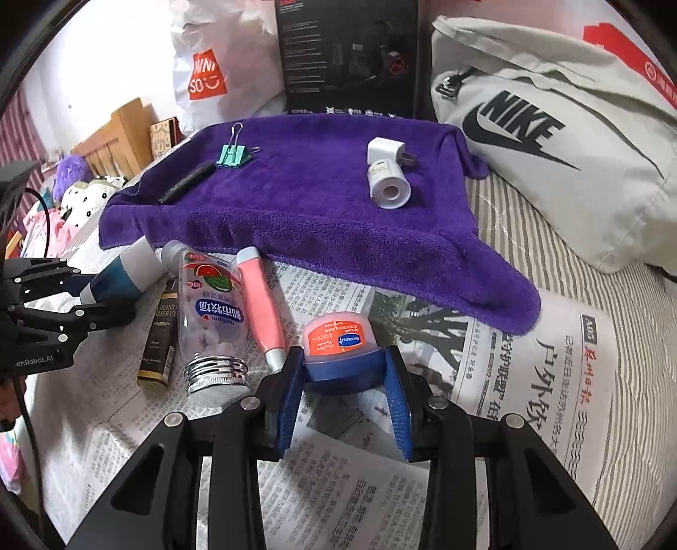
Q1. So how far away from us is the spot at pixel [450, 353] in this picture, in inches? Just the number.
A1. 4.8

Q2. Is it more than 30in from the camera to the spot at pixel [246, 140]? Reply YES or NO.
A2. NO.

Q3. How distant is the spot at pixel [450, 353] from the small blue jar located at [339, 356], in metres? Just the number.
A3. 0.059

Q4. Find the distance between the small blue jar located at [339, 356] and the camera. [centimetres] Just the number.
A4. 10.6

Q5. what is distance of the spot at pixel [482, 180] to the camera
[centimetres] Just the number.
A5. 22.6

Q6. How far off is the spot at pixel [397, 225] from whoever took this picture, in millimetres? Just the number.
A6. 175

